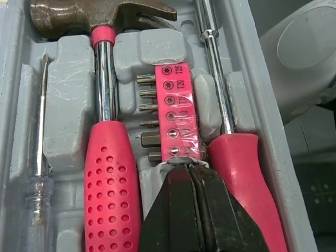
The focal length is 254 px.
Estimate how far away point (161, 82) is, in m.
0.114
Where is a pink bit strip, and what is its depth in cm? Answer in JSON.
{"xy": [176, 101], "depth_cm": 11.1}
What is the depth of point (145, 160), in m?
0.109
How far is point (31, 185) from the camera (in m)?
0.102
